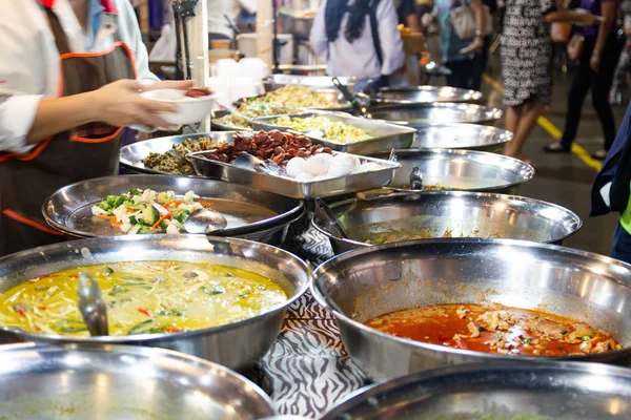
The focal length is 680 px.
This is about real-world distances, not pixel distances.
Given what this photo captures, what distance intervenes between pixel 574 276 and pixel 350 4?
14.2ft

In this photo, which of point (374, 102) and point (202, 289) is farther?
point (374, 102)

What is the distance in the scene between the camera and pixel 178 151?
259 cm

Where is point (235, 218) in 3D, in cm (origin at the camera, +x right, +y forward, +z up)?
(-24, 206, -3)

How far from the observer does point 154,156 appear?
8.55 ft

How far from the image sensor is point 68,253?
154 cm

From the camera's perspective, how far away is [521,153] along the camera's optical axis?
6.86 metres

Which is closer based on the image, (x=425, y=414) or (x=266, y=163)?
(x=425, y=414)

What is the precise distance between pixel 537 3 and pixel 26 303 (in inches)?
205

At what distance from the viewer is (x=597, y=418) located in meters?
0.92

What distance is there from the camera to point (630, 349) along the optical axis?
1.04 m

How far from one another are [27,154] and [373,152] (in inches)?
51.4

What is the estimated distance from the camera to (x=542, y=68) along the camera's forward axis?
5.77 m

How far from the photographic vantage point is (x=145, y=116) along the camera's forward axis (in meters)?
1.92

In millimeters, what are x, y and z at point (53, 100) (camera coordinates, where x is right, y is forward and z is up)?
(-741, 1924, 310)

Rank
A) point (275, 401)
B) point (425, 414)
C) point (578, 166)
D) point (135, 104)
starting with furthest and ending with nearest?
1. point (578, 166)
2. point (135, 104)
3. point (275, 401)
4. point (425, 414)

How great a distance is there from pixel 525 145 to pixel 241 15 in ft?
12.1

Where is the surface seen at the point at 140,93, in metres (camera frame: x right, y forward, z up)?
(-0.53, 2.05, 0.35)

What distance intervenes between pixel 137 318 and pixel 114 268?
0.27 metres

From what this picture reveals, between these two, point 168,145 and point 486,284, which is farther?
point 168,145

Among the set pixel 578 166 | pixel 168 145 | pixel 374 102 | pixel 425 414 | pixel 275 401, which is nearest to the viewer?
pixel 425 414

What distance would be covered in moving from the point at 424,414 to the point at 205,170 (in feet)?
5.08

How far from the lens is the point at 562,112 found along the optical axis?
10.1 meters
